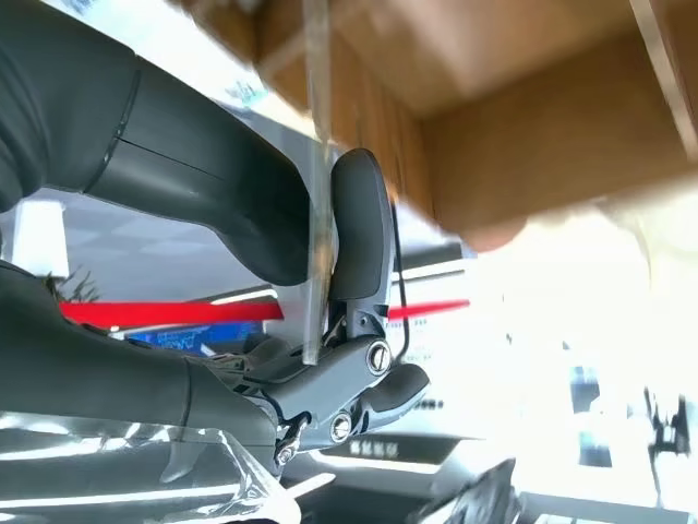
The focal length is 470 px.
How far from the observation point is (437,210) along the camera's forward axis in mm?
232

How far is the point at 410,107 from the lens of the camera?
0.229 meters

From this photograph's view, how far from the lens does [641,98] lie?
0.610ft

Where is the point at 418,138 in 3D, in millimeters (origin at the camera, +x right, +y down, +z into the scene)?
(34, -60, 232)

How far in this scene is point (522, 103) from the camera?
21.4cm

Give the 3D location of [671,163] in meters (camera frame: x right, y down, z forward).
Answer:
(0.119, -0.036, 0.177)

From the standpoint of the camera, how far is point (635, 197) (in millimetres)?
184

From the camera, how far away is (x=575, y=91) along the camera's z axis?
0.661ft

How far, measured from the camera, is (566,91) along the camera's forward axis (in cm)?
20.4

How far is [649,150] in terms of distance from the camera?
0.182 m

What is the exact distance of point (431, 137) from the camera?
0.773ft
